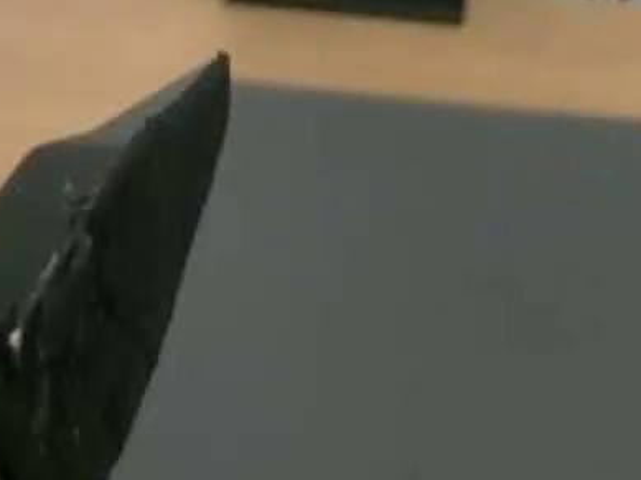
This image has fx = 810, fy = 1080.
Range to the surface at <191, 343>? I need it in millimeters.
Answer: about 363 millimeters
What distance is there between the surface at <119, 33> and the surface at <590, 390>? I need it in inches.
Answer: about 16.4 inches
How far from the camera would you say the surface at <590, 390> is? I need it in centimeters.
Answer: about 34.0 centimeters
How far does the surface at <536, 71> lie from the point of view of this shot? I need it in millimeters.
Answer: about 595 millimeters
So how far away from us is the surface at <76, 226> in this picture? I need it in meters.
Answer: about 0.095 meters
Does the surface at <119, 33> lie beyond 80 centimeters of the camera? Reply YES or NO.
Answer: NO
